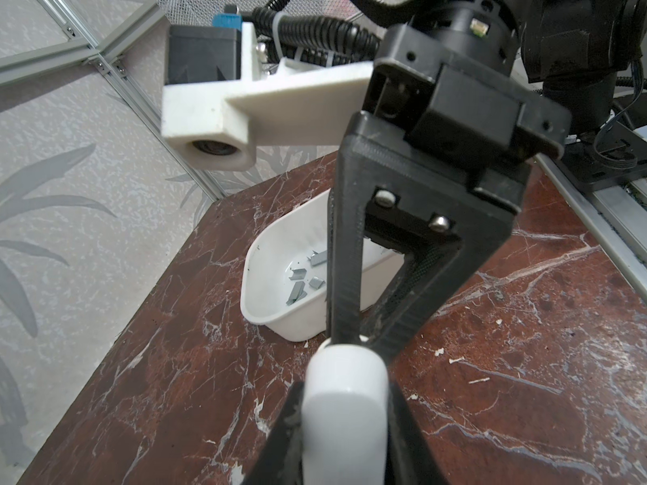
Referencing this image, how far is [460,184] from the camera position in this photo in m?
0.092

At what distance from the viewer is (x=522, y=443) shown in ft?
0.540

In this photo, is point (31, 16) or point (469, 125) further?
point (31, 16)

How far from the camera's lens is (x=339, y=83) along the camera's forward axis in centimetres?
10.4

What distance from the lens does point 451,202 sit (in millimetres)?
91

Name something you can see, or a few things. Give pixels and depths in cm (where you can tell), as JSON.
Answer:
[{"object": "staples", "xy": [297, 289]}, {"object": "small white stapler", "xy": [343, 429], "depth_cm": 6.9}, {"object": "white tray", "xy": [255, 273], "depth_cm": 35.3}]

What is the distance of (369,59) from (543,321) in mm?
222

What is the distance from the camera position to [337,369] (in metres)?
0.077

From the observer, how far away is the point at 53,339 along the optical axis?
49.2 centimetres

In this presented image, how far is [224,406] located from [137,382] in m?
0.188

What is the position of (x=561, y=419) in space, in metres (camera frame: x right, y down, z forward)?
(0.153, 0.107, 0.162)

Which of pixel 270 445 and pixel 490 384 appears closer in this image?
pixel 270 445

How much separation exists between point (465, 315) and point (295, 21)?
0.779ft

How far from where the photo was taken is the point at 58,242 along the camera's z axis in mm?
532

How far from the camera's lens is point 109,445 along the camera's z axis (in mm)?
356

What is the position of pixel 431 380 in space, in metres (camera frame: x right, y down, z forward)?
(0.089, 0.106, 0.216)

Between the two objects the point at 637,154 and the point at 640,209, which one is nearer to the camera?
the point at 640,209

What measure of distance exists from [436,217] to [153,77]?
0.804m
